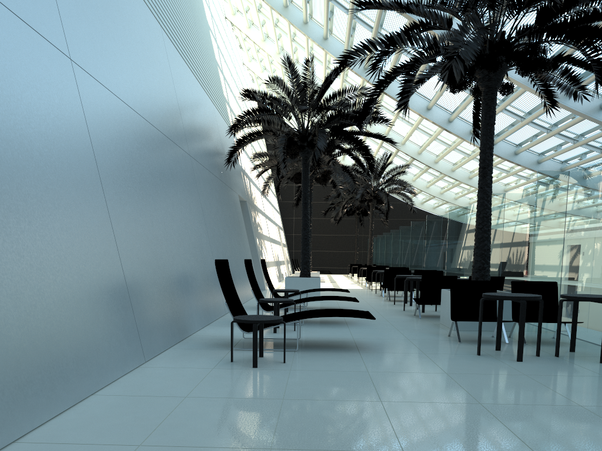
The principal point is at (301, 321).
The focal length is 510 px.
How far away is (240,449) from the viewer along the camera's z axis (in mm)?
3167

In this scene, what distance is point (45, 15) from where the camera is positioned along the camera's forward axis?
195 inches

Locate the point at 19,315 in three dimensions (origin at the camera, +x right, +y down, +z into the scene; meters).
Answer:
(-1.95, -0.04, 3.55)

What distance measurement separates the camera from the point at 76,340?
4274 millimetres

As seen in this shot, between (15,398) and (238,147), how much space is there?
1198 centimetres

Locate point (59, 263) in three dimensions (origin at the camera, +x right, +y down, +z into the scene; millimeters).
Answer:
(-2004, -476, 4246)

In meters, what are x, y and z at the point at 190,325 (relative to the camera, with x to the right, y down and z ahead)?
(-1.69, 0.06, 7.81)

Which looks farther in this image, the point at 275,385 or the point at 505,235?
the point at 505,235

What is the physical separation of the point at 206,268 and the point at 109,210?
4.21 m

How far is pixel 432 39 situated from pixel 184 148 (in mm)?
4859

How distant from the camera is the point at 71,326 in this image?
13.9 ft

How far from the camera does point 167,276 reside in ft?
23.5

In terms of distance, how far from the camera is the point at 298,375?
17.0ft

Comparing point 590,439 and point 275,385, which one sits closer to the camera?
point 590,439

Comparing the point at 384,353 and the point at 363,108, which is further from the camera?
the point at 363,108

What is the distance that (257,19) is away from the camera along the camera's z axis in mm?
23237

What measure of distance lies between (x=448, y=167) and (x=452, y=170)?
0.27 m

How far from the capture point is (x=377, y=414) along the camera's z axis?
3.93m

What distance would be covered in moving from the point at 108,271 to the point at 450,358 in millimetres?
4012

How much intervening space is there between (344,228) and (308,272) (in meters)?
24.9

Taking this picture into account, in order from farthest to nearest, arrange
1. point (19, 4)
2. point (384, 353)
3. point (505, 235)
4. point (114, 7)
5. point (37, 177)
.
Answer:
1. point (505, 235)
2. point (114, 7)
3. point (384, 353)
4. point (19, 4)
5. point (37, 177)

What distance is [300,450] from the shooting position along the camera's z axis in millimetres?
3170

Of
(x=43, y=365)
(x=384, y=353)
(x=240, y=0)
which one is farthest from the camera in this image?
(x=240, y=0)
